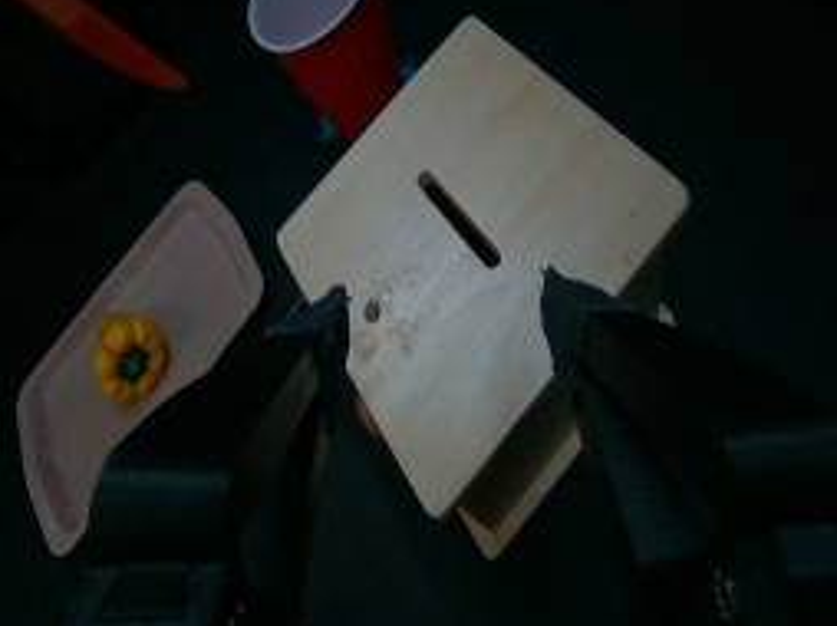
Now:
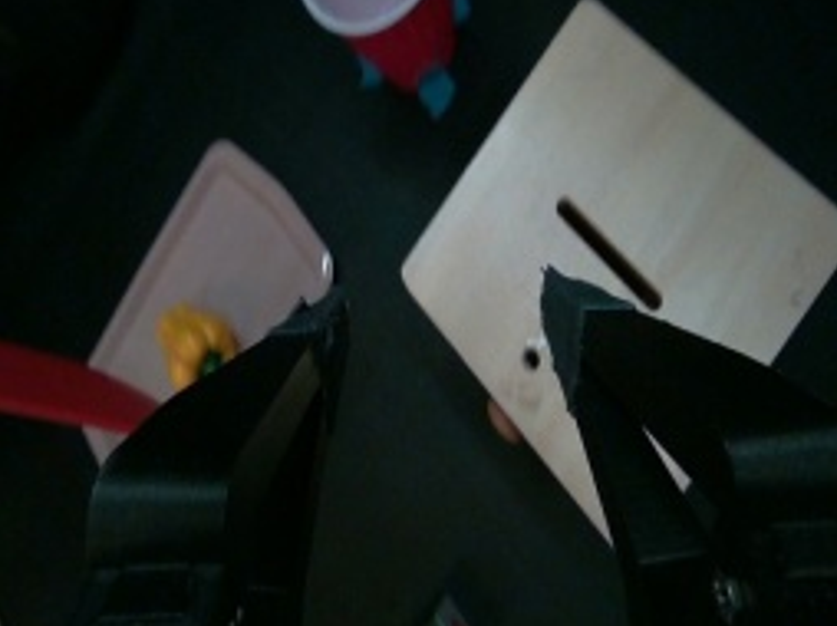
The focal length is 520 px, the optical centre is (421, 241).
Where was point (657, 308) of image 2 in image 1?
[495, 266]
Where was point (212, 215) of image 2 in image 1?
[173, 242]
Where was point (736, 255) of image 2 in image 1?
[570, 214]
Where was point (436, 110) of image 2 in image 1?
hidden
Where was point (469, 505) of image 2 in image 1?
[348, 536]
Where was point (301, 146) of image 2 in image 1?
[259, 187]
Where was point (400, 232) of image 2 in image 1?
hidden
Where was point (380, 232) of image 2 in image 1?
hidden
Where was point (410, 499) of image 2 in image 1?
hidden
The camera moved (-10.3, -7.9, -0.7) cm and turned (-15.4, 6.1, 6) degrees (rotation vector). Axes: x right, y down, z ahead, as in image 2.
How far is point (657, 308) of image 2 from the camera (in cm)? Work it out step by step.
Match in image 1: (495, 266)
Lens distortion: small, but non-square pixels can throw off triangulation
Depth ≈ 23.7 cm
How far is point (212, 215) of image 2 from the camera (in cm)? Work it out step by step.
Match in image 1: (173, 242)
Lens distortion: small
Corrected for the turn = (173, 242) rotated by (15.4, -6.1, -6) degrees = (86, 127)
Parallax in x = 86 - 212 = -126 px
Pixels from centre = 86 - 421 = -335 px
Depth = (focal length * move right - pixels from centre * move ahead) / parallax = (520 * (-10.3) - (-335) * (-0.7)) / (-126) = (-5356 - 234.5) / (-126) = -5590.5 / (-126) = 44.4 cm
